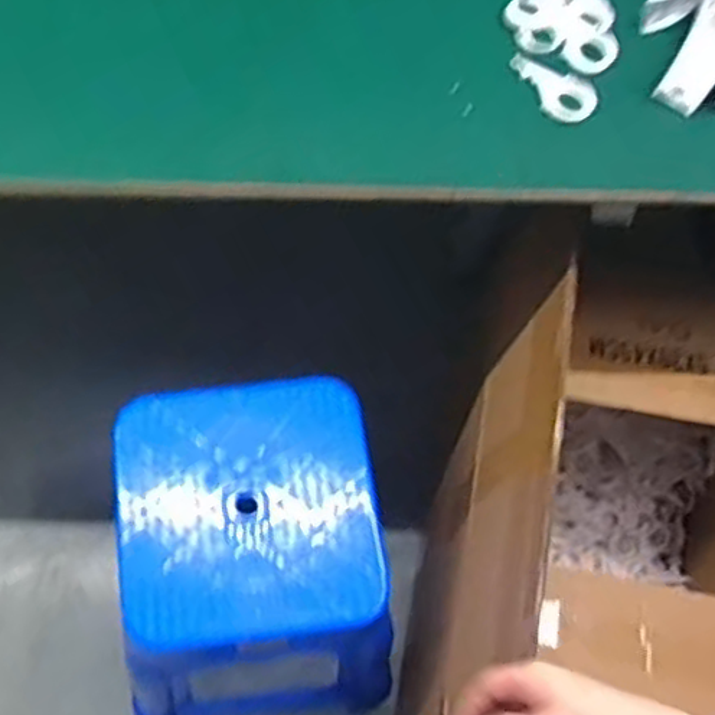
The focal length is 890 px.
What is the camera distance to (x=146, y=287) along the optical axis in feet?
5.178

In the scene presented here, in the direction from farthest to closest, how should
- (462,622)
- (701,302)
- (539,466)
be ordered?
(701,302), (462,622), (539,466)

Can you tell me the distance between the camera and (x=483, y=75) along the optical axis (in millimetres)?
929

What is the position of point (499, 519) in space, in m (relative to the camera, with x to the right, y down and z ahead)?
(0.147, 0.172, 0.965)

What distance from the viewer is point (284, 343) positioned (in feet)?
5.337

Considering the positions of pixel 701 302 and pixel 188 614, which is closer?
pixel 188 614

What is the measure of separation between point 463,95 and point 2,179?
0.469m

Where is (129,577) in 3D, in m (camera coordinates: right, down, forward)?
(-0.257, 0.245, 0.974)

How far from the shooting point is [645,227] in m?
1.413

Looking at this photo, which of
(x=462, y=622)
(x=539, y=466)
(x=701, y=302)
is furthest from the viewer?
(x=701, y=302)

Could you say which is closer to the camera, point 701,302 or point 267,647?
point 267,647

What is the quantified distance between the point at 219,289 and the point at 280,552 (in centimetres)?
71.0

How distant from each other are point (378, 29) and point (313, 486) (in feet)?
1.666

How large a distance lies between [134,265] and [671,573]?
1.028 meters

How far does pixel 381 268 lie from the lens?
60.40 inches

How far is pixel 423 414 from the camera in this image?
1625mm

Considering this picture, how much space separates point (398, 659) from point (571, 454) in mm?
420

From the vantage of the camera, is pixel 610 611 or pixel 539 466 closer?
pixel 539 466

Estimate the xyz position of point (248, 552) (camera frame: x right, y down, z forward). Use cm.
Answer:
(-12.4, 21.8, 98.6)

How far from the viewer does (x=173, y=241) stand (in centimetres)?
155.3

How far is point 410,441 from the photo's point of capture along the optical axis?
1648 mm

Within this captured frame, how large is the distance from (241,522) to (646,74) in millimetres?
638

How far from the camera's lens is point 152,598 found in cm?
96.3
